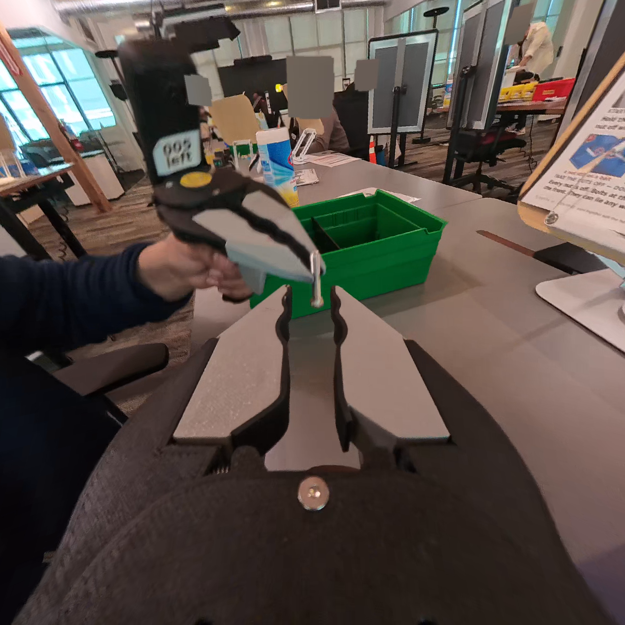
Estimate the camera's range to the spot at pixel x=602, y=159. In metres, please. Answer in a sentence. The spot at pixel x=602, y=159 is at a depth of 0.274m.
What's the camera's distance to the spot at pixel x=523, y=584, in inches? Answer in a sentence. Relative to the camera, the spot at pixel x=523, y=584 sits at a depth of 1.6in.
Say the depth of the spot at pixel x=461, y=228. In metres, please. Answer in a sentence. The distance from the camera to the spot at pixel x=461, y=228 is 0.572m.
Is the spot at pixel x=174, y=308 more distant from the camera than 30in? No.
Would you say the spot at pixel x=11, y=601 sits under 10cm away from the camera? No.
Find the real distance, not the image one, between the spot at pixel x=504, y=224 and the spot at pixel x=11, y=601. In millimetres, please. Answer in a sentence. Measured in 3D, the distance from the spot at pixel x=504, y=224 to the spot at pixel x=11, y=601 is 841mm.
